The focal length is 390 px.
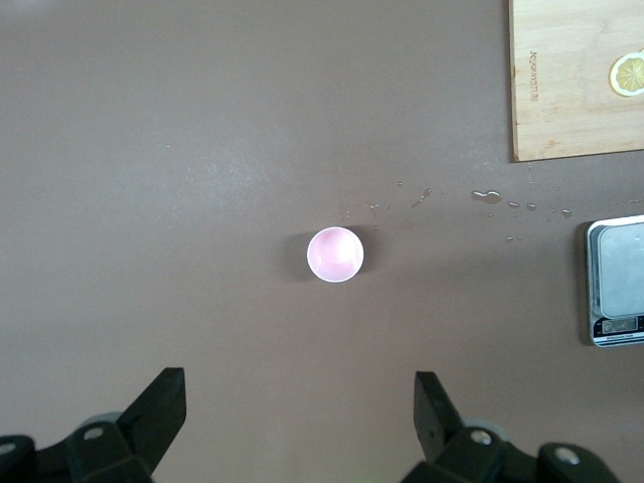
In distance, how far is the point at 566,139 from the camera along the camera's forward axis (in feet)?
1.892

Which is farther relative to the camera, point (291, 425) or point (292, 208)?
point (291, 425)

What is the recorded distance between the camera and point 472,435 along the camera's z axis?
0.385ft

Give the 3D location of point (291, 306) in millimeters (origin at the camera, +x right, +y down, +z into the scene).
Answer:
(-55, 98, 630)

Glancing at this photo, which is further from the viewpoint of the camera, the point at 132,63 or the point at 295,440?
the point at 295,440

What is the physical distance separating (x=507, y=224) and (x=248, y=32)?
1.610ft

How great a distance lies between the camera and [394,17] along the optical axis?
56.8 cm

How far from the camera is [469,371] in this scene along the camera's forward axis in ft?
2.106

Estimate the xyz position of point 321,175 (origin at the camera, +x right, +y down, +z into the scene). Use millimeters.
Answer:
(-6, -108, 601)

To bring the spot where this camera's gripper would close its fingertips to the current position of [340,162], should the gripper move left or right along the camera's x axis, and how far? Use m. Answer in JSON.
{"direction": "right", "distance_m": 0.034}

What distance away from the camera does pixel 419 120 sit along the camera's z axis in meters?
0.588

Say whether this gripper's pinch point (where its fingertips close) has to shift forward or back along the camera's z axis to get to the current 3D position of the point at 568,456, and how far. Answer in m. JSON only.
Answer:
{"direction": "back", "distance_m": 0.068}

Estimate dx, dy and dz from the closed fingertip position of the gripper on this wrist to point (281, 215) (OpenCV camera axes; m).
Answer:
(-0.058, -0.109, 0.445)

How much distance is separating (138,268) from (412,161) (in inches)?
18.25

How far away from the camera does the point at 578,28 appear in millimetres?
557

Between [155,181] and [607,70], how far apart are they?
0.692 m

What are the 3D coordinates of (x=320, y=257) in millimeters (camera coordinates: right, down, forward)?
(-7, 17, 601)

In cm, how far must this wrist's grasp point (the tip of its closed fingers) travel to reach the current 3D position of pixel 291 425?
55.1

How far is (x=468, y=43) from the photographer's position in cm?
57.1

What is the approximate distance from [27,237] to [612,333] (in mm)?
938

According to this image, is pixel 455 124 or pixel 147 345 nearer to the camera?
pixel 455 124

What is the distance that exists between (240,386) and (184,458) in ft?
0.548

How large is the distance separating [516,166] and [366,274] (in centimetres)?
28.4

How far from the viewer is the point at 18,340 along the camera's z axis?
2.099ft

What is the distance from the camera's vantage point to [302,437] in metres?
0.660
